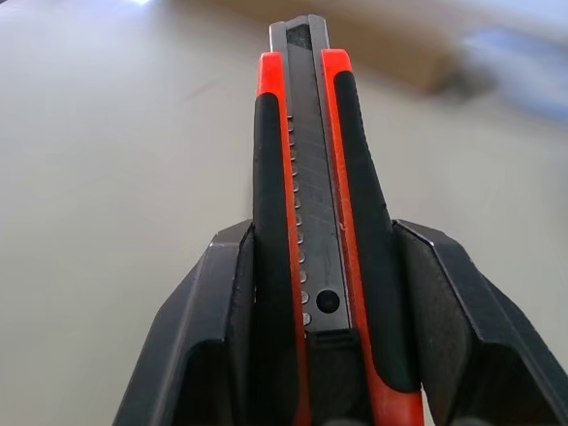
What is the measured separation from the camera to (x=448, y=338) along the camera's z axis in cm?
6.1

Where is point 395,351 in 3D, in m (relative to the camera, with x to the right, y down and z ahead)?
(0.021, 0.026, 0.070)

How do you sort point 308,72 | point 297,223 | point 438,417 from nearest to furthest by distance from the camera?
1. point 438,417
2. point 297,223
3. point 308,72

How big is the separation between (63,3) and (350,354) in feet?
0.929

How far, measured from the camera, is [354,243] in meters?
0.084

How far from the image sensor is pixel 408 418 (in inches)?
2.56

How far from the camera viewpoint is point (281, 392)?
0.068m

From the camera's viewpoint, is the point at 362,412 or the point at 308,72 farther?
the point at 308,72

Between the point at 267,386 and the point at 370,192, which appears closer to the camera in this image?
the point at 267,386

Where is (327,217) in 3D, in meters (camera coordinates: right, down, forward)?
(0.010, 0.001, 0.089)

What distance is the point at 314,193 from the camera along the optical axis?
0.305 ft

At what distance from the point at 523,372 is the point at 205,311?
4.8 centimetres

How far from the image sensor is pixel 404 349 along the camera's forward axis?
2.78 inches

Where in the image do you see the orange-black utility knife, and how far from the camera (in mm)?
[313,203], 91 mm

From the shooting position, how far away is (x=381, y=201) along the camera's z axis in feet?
0.294

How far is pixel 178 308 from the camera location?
6.4 centimetres

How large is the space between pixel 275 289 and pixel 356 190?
31mm
